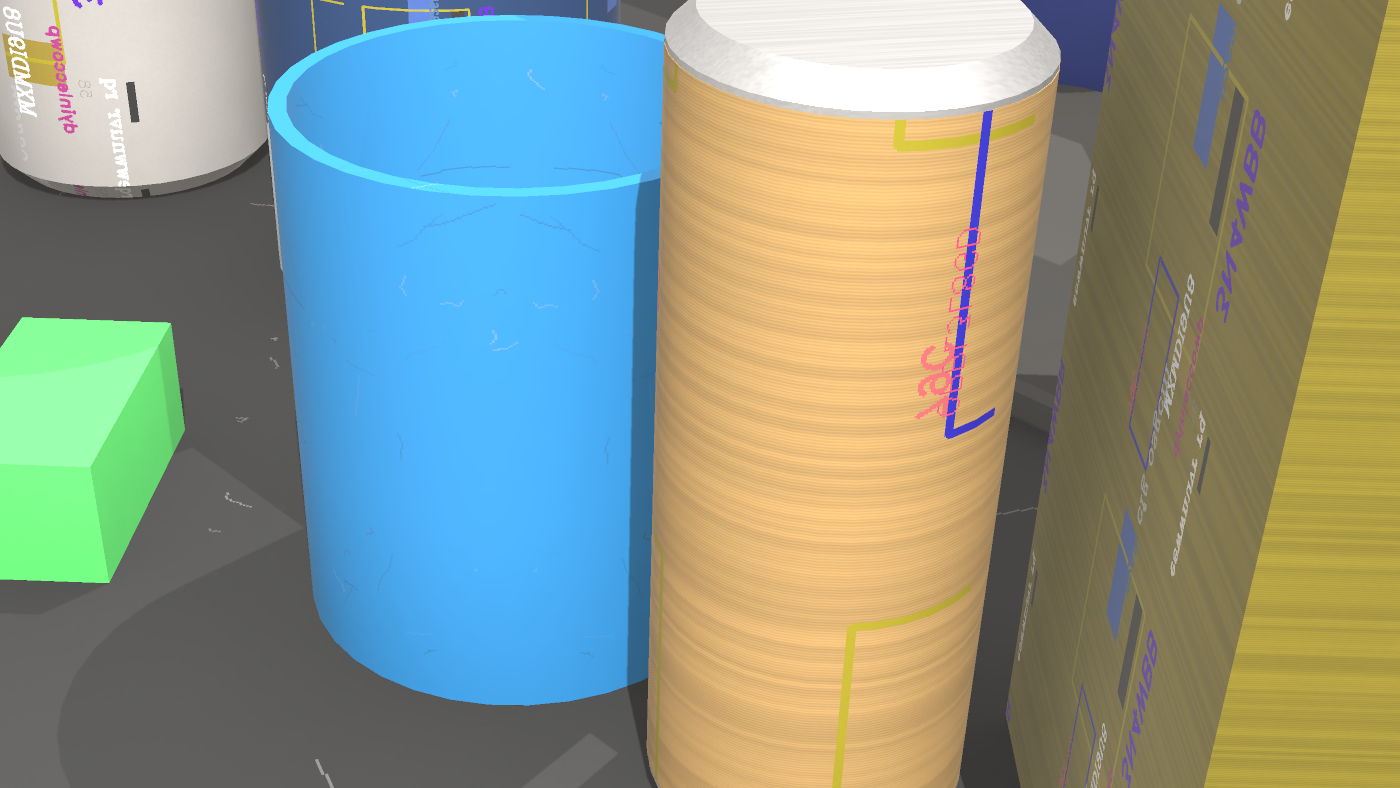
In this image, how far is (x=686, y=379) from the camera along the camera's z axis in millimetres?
253

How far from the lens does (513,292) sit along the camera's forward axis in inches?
10.97

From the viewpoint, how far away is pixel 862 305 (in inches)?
9.21

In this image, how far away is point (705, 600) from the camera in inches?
10.52

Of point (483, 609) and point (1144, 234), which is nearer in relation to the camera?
point (1144, 234)

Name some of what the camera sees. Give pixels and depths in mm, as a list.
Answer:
- block (82, 442): 341 mm

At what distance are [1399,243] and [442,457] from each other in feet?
0.553

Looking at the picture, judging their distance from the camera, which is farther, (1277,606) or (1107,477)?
(1107,477)

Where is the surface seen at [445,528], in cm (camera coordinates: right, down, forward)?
(-4.3, 2.2, 30.2)

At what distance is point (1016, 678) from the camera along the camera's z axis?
313 mm

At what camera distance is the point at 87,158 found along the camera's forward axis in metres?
0.483

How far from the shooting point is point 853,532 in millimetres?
252

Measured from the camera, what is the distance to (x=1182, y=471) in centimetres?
21.4

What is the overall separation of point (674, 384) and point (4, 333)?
236 millimetres

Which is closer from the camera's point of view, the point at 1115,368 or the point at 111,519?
the point at 1115,368

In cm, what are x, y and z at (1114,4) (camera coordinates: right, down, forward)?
(12.9, -12.1, 56.3)

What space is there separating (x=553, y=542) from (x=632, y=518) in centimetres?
1.4

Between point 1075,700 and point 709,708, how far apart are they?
55mm
